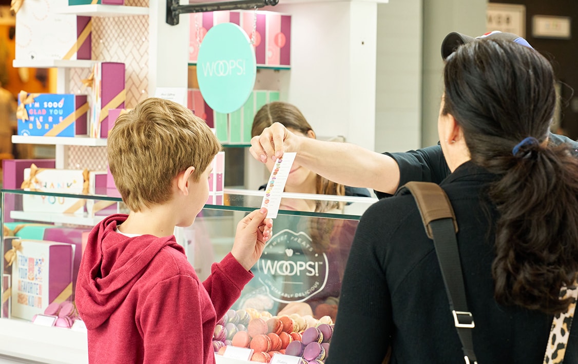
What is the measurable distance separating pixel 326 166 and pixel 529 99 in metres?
0.95

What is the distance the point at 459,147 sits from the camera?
4.14 feet

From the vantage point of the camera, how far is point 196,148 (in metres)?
1.67

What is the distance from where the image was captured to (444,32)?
18.8 feet

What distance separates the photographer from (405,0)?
560 cm

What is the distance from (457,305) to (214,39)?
2.66 meters

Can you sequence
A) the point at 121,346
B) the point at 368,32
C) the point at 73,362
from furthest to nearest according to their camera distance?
the point at 368,32 > the point at 73,362 > the point at 121,346

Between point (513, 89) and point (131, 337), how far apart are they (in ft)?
3.27

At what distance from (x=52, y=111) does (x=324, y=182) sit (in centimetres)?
164

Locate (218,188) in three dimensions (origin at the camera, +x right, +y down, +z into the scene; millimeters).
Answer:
(-278, 25, 2637)

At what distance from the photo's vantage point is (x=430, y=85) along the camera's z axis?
5672mm

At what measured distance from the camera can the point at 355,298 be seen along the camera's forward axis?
1.21 meters

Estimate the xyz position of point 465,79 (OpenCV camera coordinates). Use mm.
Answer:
(314, -182, 1190)

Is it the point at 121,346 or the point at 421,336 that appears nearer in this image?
the point at 421,336

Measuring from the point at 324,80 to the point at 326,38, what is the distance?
0.29 m

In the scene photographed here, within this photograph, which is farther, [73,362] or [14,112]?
[14,112]

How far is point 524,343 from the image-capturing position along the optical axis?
1.17 meters

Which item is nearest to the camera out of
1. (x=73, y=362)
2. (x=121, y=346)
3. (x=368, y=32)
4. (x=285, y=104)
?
(x=121, y=346)

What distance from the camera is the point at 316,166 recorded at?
2.06 m

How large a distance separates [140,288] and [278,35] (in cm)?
353

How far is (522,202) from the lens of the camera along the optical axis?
113 cm

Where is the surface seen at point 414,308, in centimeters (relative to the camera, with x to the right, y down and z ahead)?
(22, 22, 117)
